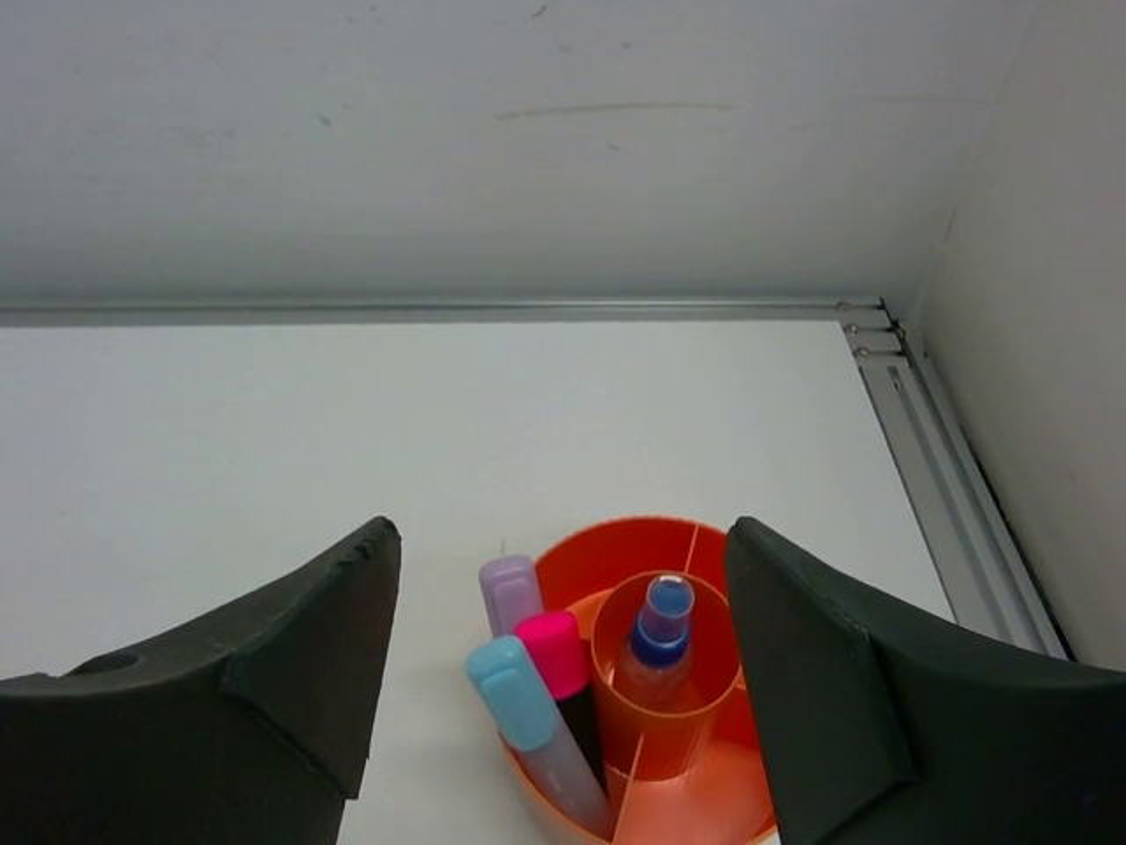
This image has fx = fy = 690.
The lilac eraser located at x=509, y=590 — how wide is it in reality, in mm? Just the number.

23

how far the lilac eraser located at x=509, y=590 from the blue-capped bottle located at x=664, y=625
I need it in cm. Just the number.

6.6

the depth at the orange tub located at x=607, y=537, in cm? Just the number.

34.3

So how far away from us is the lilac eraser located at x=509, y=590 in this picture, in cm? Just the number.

27.9

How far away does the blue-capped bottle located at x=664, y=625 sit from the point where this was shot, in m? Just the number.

0.250

